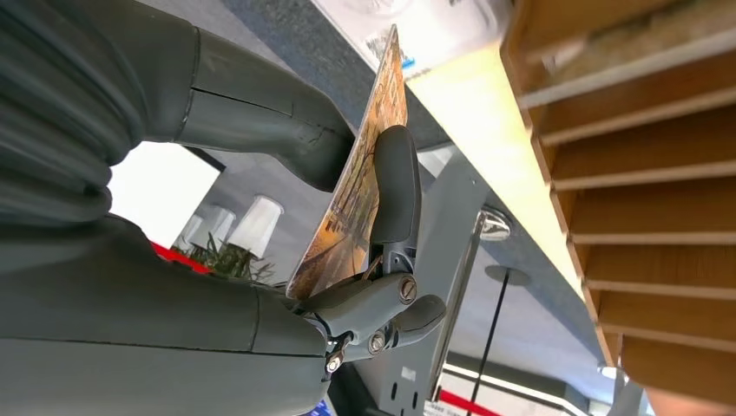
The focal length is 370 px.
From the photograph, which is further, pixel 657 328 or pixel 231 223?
pixel 231 223

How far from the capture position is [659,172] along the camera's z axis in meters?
0.13

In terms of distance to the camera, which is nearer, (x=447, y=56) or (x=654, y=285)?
(x=654, y=285)

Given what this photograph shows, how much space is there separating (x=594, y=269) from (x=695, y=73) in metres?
0.09

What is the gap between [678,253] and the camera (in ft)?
0.49

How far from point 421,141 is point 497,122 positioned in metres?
1.29

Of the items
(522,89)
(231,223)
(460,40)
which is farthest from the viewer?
(231,223)

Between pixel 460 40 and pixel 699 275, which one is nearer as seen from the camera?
pixel 699 275

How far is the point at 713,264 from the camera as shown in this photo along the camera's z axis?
141mm

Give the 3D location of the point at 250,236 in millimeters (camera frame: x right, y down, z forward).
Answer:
(-873, 175, 2791)

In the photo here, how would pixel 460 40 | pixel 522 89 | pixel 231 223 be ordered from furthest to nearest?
pixel 231 223, pixel 460 40, pixel 522 89

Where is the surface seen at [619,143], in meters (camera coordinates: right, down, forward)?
(0.096, -0.026, 0.141)

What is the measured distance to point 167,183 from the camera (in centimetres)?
255.8

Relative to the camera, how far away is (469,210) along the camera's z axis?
4.509 feet

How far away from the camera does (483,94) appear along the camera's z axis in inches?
9.39

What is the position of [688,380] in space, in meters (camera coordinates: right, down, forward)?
(0.144, 0.075, 0.166)

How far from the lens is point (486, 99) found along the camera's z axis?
242 mm

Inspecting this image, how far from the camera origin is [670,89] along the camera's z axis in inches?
4.69

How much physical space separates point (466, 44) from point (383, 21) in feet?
0.14

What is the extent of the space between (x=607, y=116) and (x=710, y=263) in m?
0.07

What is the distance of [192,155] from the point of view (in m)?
2.52

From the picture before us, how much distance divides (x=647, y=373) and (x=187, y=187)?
110.97 inches

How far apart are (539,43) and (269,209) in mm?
2870
